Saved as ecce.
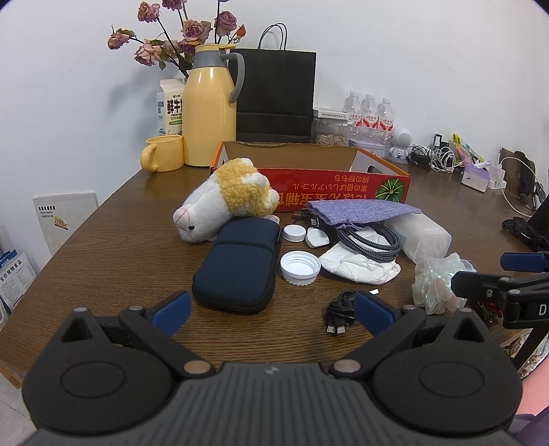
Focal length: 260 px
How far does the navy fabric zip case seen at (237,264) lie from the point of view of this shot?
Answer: 23.7 centimetres.
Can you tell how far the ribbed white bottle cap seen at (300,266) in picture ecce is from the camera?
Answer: 25.5 centimetres.
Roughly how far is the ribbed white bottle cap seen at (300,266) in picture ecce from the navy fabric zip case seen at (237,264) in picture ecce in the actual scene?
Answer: 6.4 centimetres.
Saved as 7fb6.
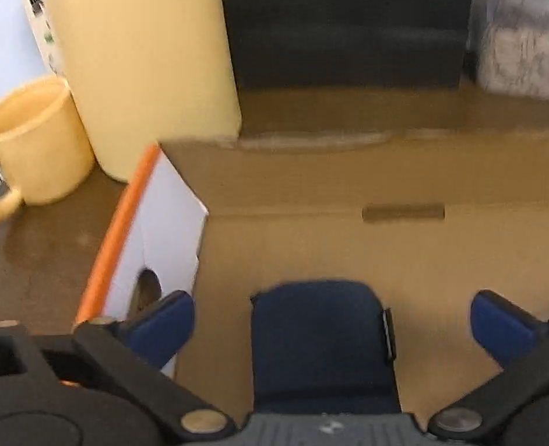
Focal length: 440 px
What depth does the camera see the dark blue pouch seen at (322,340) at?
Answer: 21.0 centimetres.
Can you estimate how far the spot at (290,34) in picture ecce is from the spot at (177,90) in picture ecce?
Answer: 41.9 centimetres.
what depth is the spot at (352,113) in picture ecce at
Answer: 76.2 centimetres.
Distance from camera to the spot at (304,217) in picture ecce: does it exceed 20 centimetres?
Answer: Yes.
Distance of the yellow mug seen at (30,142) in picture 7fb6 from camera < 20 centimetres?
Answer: No.
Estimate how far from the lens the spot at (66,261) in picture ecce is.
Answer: 25.0 centimetres.
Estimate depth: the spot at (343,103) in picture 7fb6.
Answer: 41.0 centimetres.
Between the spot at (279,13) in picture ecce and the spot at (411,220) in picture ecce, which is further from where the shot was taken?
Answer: The spot at (279,13) in picture ecce.
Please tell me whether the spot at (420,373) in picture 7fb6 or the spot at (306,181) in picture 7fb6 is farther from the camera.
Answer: The spot at (306,181) in picture 7fb6.
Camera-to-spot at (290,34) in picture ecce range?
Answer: 66.2 centimetres.
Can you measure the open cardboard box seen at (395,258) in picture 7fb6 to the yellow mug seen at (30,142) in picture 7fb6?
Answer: 29.2 centimetres.
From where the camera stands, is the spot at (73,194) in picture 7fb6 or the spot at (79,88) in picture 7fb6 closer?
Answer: The spot at (79,88) in picture 7fb6.
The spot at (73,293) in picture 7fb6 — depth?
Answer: 28.3 centimetres.
